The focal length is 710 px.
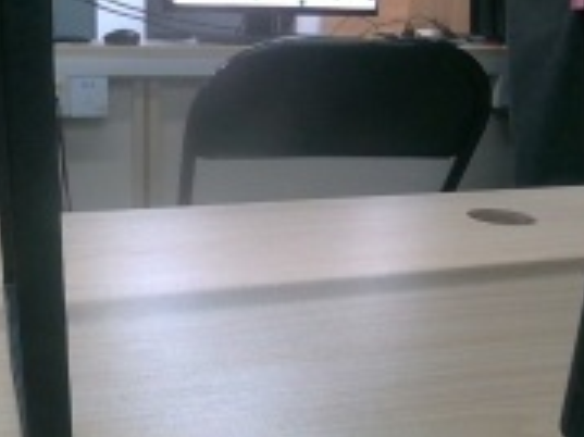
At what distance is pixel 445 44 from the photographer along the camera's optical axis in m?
0.996

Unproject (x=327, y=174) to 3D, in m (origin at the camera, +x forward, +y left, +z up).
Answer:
(1.667, -0.074, 0.099)

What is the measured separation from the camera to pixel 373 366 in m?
0.310

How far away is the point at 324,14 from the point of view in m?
1.964

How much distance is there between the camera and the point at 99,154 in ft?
5.066

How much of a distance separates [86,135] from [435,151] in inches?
30.68

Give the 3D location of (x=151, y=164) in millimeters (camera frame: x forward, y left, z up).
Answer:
(1602, 323, 123)

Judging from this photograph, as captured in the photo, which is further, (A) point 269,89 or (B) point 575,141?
(B) point 575,141

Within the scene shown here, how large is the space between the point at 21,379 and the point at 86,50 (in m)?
1.392

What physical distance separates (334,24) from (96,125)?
815 mm

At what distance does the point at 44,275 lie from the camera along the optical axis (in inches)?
6.93

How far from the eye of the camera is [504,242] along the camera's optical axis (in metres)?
0.514

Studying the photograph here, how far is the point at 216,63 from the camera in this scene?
1.598 metres

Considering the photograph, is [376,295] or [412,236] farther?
[412,236]

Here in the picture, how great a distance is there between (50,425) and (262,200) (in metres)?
1.415

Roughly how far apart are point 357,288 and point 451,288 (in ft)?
0.174

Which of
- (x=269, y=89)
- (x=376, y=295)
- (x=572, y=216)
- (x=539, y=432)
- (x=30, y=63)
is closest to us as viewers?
(x=30, y=63)

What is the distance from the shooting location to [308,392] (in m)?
0.282

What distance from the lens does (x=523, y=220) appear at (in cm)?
57.9

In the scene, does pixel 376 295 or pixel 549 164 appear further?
pixel 549 164

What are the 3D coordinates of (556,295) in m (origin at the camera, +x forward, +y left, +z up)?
(0.412, -0.140, -0.043)

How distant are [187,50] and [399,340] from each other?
1.327 m

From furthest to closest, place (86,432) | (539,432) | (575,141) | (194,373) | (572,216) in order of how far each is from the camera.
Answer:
1. (575,141)
2. (572,216)
3. (194,373)
4. (539,432)
5. (86,432)
